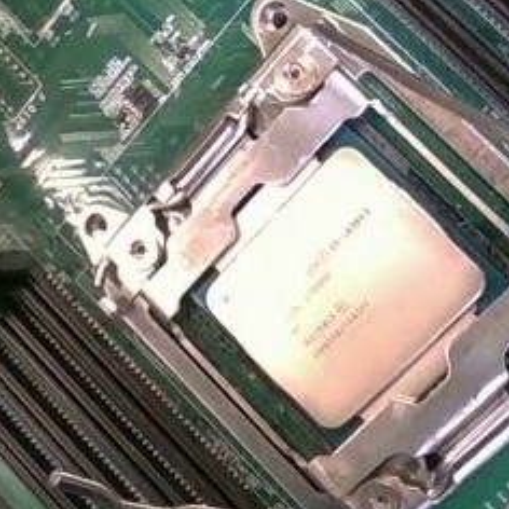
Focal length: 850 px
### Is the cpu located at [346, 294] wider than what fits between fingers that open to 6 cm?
No

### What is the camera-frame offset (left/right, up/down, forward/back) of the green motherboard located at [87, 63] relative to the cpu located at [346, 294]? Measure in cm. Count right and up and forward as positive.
[-5.2, +5.0, +1.8]

